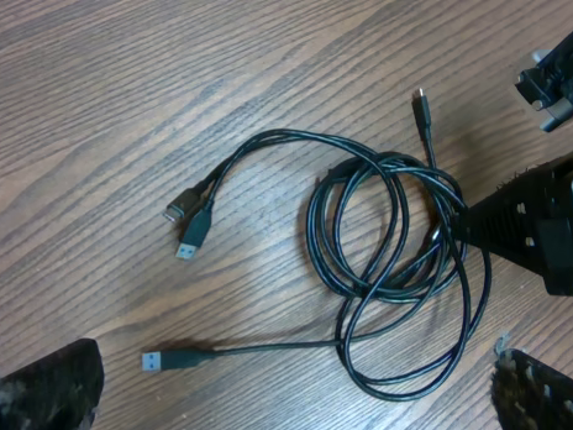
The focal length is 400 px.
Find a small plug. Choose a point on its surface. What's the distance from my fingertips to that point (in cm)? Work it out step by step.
Where the fingertips would meet: pixel (299, 365), depth ~ 9.5 cm
Small plug: pixel (183, 204), depth ~ 28.9 cm
Ahead = object depth - fingertip depth = 28.9 - 9.5 = 19.4 cm
Right of the fingertips ~ -8.6 cm
Down from the fingertips ~ -4.7 cm
Total distance = sqrt(ahead**2 + right**2 + down**2) = sqrt(19.4**2 + (-8.6)**2 + (-4.7)**2) = 21.7 cm
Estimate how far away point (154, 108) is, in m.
0.290
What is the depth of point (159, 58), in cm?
29.2
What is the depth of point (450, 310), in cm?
32.5
